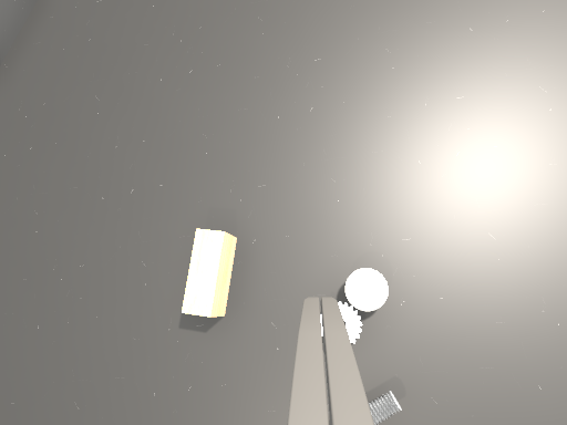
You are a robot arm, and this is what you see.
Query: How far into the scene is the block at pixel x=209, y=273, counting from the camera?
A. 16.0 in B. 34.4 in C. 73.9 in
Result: A
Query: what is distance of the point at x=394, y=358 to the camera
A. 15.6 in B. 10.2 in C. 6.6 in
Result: A
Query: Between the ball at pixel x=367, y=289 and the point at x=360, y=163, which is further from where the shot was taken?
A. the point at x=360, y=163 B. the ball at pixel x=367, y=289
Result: A
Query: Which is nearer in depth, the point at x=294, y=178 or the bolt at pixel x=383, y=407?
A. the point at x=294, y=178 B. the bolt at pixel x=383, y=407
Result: B
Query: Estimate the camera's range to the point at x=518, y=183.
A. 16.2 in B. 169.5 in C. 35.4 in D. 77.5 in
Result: A
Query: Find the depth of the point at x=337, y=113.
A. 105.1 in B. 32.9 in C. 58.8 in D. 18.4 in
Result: D
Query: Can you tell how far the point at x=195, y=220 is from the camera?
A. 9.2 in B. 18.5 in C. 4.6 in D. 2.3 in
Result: B
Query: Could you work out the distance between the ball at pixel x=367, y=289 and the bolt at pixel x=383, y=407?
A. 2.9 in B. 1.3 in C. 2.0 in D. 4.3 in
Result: D
